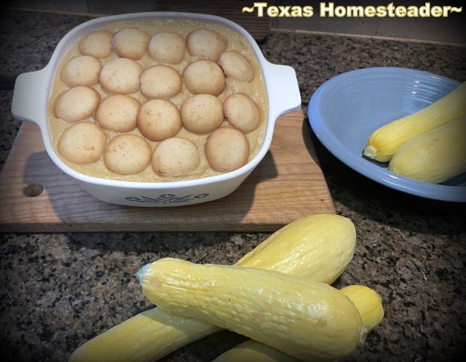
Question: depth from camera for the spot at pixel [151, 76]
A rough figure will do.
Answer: approximately 51 cm

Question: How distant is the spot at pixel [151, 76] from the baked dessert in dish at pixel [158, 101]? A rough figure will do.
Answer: approximately 3 cm

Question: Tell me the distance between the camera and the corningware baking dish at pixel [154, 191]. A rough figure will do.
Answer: approximately 45 cm

